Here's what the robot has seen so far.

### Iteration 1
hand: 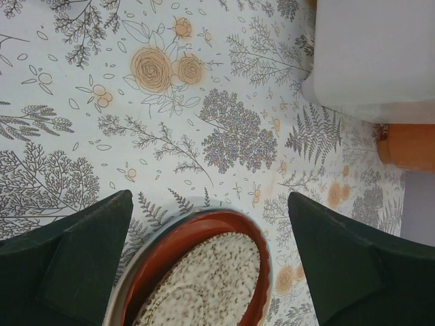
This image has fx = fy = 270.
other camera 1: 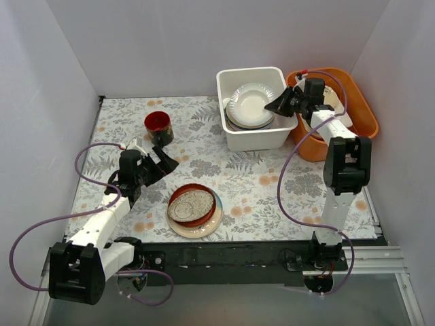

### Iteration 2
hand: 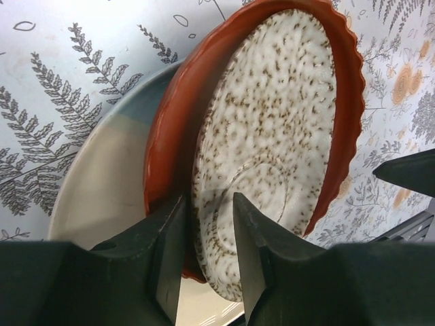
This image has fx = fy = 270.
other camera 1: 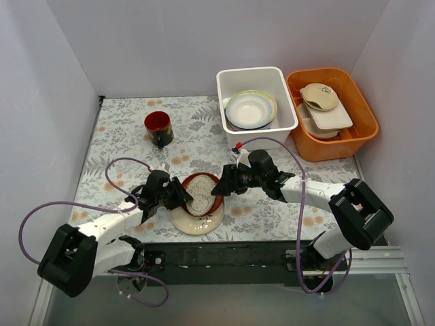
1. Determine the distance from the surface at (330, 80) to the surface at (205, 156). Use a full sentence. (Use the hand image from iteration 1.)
As the crow flies, the surface at (330, 80) to the surface at (205, 156) is 0.190 meters.
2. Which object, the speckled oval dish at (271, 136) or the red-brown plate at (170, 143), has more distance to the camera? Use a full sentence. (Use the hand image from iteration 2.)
Out of the speckled oval dish at (271, 136) and the red-brown plate at (170, 143), the one further from the camera is the speckled oval dish.
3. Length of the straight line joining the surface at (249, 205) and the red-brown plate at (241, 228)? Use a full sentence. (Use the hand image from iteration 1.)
distance from the surface at (249, 205) to the red-brown plate at (241, 228) is roughly 0.040 meters
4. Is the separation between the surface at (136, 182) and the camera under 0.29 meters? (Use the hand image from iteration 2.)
Yep
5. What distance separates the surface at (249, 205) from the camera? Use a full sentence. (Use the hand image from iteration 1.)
The distance from the camera to the surface at (249, 205) comes out to 0.323 meters.
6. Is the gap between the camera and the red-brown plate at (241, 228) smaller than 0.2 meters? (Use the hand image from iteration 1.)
Nope
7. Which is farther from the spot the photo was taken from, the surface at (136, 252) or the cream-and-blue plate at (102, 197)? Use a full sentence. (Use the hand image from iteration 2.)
Ranking the surface at (136, 252) and the cream-and-blue plate at (102, 197) by depth, the farther comes out as the cream-and-blue plate at (102, 197).
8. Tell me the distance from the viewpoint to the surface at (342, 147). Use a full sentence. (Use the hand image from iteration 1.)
Judging by eye, the surface at (342, 147) is 0.460 meters from the camera.
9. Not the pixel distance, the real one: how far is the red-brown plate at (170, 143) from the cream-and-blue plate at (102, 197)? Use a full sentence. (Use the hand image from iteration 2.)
The direct distance between the red-brown plate at (170, 143) and the cream-and-blue plate at (102, 197) works out to 0.044 meters.
